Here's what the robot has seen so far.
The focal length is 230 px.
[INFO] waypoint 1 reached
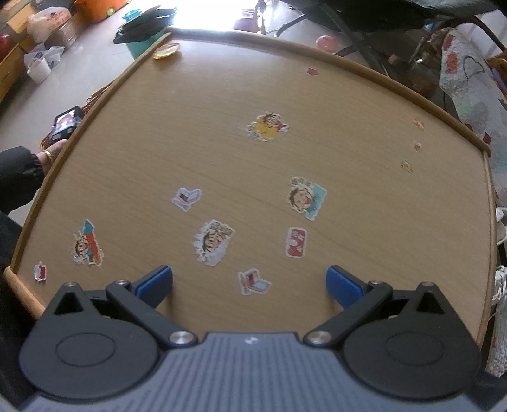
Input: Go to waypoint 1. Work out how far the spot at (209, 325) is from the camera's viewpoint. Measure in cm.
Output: 13.9 centimetres
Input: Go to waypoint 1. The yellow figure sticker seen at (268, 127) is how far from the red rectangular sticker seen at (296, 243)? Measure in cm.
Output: 9.8 centimetres
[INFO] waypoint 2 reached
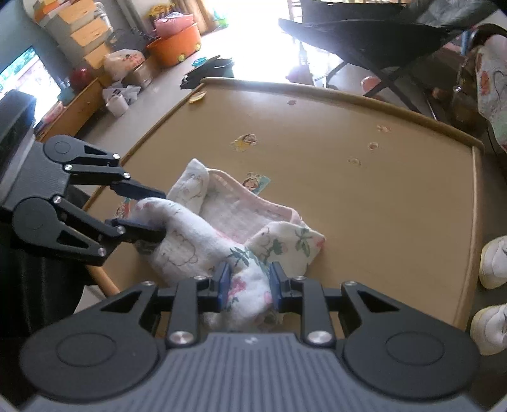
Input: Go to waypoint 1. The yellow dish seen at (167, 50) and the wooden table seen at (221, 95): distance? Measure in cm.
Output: 11.8 centimetres
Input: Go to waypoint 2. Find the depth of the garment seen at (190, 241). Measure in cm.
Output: 17.6 centimetres
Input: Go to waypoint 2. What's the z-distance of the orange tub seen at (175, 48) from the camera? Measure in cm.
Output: 173.1 centimetres
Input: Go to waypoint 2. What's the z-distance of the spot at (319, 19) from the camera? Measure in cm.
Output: 71.6 centimetres
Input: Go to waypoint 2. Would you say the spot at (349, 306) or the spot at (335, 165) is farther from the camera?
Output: the spot at (335, 165)
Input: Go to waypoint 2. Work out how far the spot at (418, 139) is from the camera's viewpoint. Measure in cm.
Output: 21.6 centimetres
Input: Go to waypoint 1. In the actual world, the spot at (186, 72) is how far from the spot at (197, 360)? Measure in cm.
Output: 25.4 centimetres
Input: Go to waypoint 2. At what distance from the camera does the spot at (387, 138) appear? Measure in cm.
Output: 22.8 centimetres
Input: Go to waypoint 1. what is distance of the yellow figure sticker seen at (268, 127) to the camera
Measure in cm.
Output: 18.8 centimetres
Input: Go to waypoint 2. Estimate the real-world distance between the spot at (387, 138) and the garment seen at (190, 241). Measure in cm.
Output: 23.6 centimetres
